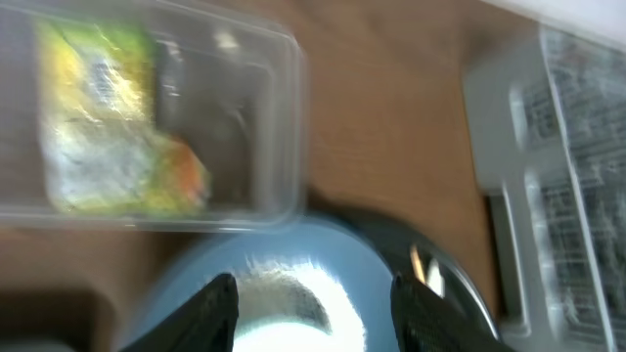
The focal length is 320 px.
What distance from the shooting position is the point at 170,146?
224 millimetres

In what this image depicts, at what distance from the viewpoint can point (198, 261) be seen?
20.0 centimetres

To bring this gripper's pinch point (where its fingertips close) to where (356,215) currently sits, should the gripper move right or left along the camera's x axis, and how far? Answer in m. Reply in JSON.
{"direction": "right", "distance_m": 0.041}

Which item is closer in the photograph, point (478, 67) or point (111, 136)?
point (111, 136)

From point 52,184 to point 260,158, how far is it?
15.2 centimetres

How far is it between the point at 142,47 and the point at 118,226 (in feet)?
0.438

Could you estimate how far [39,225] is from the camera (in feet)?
0.705

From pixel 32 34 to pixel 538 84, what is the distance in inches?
17.86

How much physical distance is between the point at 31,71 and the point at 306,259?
251 mm

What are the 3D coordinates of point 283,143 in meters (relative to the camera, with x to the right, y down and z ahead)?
(-0.030, -0.032, 0.299)

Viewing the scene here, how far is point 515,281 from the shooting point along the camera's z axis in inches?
13.17

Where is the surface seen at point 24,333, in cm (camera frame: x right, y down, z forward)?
(-18.5, 9.9, 20.0)

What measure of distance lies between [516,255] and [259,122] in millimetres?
300

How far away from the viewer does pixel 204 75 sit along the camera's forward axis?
0.282 metres

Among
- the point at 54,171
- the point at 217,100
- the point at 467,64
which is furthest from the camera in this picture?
the point at 467,64

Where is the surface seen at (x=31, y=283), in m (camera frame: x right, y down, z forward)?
(-0.187, 0.070, 0.207)

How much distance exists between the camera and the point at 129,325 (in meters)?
0.221

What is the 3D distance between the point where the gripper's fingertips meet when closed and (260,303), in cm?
16.1

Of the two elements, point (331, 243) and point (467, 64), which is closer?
point (331, 243)

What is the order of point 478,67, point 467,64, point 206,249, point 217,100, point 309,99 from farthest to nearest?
point 467,64 > point 478,67 > point 309,99 > point 217,100 > point 206,249

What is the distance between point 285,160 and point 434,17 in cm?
30.1

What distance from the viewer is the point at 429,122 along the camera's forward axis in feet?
1.234

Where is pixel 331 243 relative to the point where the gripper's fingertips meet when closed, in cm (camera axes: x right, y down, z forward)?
(1.3, 1.8, 15.0)

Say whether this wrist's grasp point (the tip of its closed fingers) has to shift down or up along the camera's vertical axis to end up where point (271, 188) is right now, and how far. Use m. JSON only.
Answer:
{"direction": "up", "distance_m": 0.024}

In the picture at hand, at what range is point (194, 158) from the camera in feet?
0.744

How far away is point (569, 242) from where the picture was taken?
29.5cm

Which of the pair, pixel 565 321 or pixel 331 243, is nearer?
pixel 331 243
